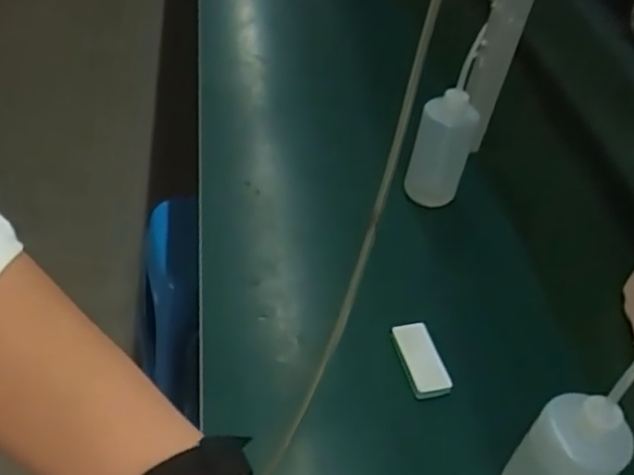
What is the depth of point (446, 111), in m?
0.852
